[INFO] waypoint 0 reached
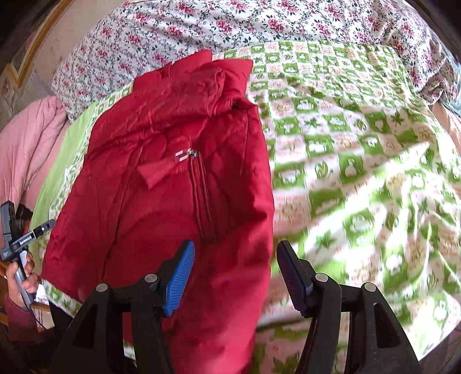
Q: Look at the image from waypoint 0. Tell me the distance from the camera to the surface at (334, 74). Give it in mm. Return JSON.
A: {"answer_mm": 293}
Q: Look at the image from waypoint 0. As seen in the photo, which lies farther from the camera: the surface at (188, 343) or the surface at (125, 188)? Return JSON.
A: {"answer": "surface at (125, 188)"}
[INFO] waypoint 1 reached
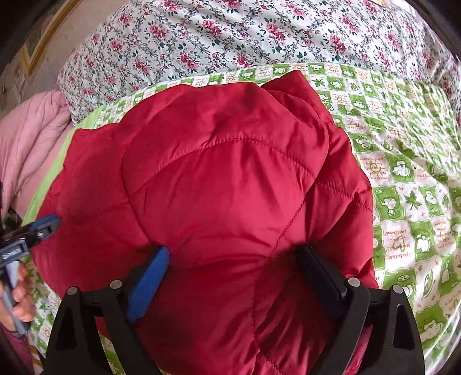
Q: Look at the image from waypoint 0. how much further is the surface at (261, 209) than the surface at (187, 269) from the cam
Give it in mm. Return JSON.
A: {"answer_mm": 44}
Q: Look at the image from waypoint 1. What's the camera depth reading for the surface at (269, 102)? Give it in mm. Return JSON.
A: {"answer_mm": 126}
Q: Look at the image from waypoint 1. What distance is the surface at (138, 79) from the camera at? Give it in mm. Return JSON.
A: {"answer_mm": 388}
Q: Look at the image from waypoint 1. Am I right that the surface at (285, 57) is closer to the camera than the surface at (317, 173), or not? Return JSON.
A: {"answer": false}
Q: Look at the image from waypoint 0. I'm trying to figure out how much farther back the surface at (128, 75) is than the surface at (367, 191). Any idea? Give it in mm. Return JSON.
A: {"answer_mm": 307}
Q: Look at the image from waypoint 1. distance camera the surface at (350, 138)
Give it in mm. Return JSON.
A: {"answer_mm": 193}
